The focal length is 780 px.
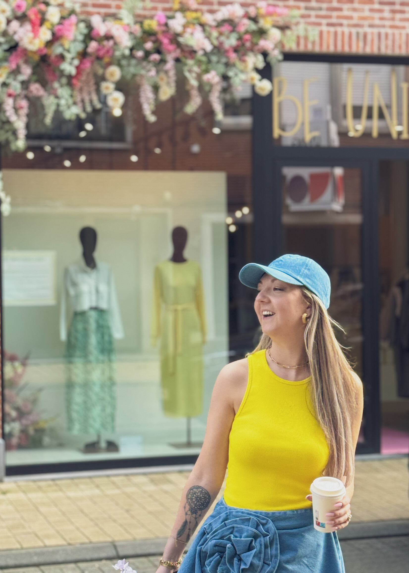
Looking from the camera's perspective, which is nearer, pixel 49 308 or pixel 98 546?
pixel 98 546

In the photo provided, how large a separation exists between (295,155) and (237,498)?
215 inches

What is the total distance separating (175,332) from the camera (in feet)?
25.5

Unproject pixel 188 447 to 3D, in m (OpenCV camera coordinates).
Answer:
(-0.16, 1.59, 7.70)

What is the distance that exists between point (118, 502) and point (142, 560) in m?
1.22

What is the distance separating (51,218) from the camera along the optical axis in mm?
7422

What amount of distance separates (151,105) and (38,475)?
11.6 feet

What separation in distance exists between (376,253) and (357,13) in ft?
7.55

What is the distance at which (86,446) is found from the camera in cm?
748

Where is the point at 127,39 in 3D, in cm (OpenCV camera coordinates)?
(-65, -209, 656)

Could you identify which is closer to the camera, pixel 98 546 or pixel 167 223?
pixel 98 546

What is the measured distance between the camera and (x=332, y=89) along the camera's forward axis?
24.8ft

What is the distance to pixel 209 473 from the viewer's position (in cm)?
257

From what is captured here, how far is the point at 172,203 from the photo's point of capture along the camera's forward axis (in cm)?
766

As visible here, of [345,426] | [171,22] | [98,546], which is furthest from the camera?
[171,22]

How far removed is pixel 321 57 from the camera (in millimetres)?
7484

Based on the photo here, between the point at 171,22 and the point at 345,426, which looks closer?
the point at 345,426

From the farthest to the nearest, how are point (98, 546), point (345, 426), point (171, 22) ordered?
point (171, 22) > point (98, 546) > point (345, 426)

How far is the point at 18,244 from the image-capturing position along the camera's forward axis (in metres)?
7.30

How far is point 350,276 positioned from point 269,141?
161cm

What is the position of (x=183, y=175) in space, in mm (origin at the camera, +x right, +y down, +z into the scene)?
(-207, -1082, 7586)

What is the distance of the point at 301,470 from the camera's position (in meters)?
2.43

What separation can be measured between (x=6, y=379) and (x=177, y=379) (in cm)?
168
